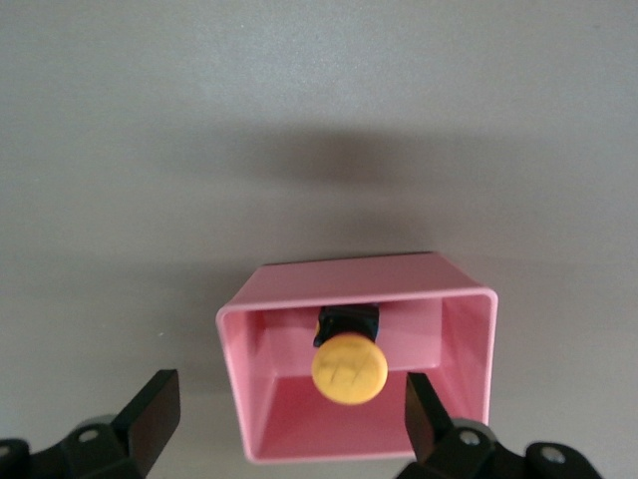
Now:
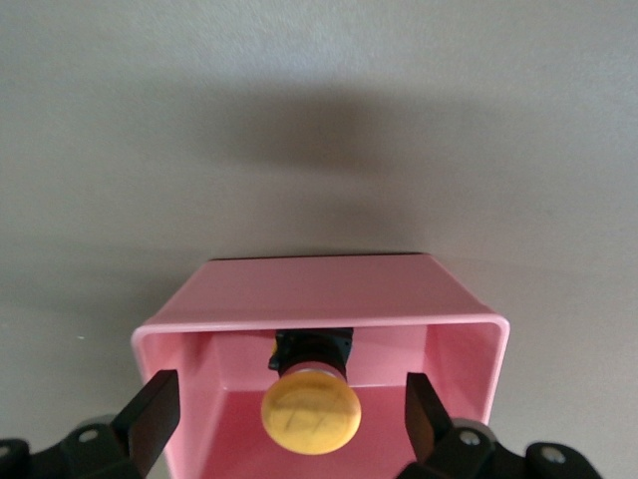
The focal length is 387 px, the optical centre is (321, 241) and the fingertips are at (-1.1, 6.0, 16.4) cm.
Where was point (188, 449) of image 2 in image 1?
[251, 421]
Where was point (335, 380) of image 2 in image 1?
[367, 342]
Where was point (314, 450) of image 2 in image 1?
[353, 399]
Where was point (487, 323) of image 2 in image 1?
[479, 295]
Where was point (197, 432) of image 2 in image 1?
[256, 407]
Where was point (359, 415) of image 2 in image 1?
[386, 369]
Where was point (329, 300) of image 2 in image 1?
[358, 286]
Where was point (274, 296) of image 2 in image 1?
[317, 286]
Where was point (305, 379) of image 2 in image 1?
[344, 341]
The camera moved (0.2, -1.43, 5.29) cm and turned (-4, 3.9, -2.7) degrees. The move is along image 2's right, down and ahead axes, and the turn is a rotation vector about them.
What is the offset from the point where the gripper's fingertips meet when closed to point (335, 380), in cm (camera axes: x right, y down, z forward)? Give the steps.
Match in image 1: (367, 342)
Lens distortion: small
Corrected for the turn = (367, 342) rotated by (4, -3.9, 2.7) degrees = (336, 315)
Disparity in y = 315 - 380 = -65 px
Pixels from centre = 315 - 241 = 74 px
Depth = (focal length * move down - pixels from centre * move ahead) / disparity = (387 * (-1.43) - 74 * 5.29) / (-65) = (-553.41 - 391.46) / (-65) = -944.87 / (-65) = 14.5 cm
Right of the camera = (x - centre x) * depth / focal length = (335 - 321) * 14.5 / 387 = 0.5 cm
Down from the camera = (y - centre y) * depth / focal length = (380 - 241) * 14.5 / 387 = 5.2 cm
From the fingertips = (right, down, depth) - fingertips = (0.5, 5.2, 14.5) - (-1.1, 6.0, 16.4) = (1.6, -0.8, -1.9) cm
Would the fingertips close on that exact spot? yes
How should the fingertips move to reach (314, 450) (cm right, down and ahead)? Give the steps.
Match in image 1: (353, 399)
Lens distortion: small
Corrected for the turn = (353, 399) rotated by (4, -3.9, 2.7) degrees = (319, 369)
Disparity in y = 369 - 450 = -81 px
Pixels from centre = 369 - 241 = 128 px
Depth = (focal length * move down - pixels from centre * move ahead) / disparity = (387 * (-1.43) - 128 * 5.29) / (-81) = (-553.41 - 677.12) / (-81) = -1230.53 / (-81) = 15.2 cm
Right of the camera = (x - centre x) * depth / focal length = (314 - 321) * 15.2 / 387 = -0.3 cm
Down from the camera = (y - centre y) * depth / focal length = (450 - 241) * 15.2 / 387 = 8.2 cm
From the fingertips = (right, down, depth) - fingertips = (-0.3, 8.2, 15.2) - (-1.1, 6.0, 16.4) = (0.8, 2.2, -1.2) cm
Would the fingertips close on that exact spot? no
